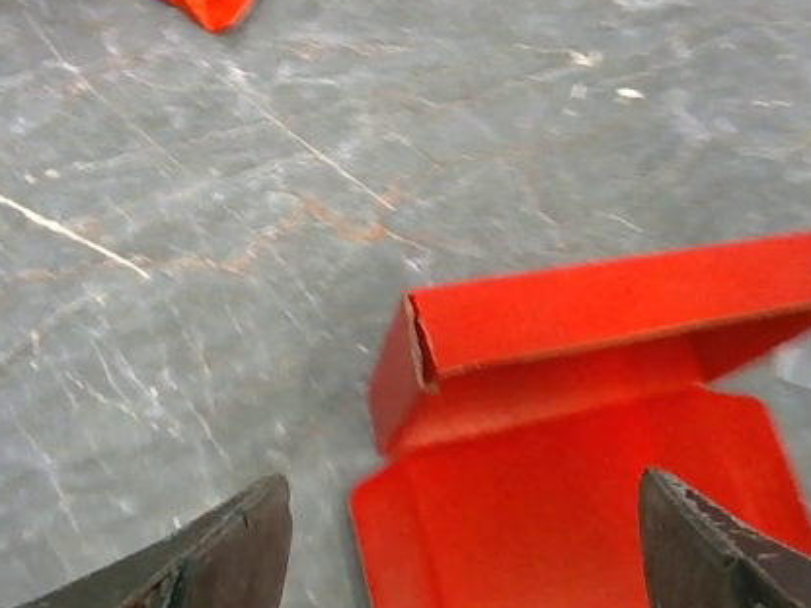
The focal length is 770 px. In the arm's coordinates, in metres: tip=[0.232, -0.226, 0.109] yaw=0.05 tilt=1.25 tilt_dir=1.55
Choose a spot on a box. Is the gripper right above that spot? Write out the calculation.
Box: pixel (529, 394)
Going straight down, the gripper lands at: (398, 573)
Offset right in the picture ≈ 0.043 m
Offset up in the picture ≈ 0.062 m
Picture right, in the arm's axes = (cos(yaw), sin(yaw)) = (cos(0.05), sin(0.05)) = (0.999, 0.050)
Picture up, in the arm's axes = (-sin(yaw), cos(yaw)) = (-0.050, 0.999)
Move = offset right × picture right + offset up × picture up = 0.043 × (0.999, 0.050) + 0.062 × (-0.050, 0.999) = (0.040, 0.064) m
Goal = tip + move = (0.232, -0.226) + (0.040, 0.064) = (0.272, -0.162) m
Length of the move = √(0.040² + 0.064²) = 0.075 m
Lined up (within 0.02 m)? 0.075 ≥ 0.02, so no
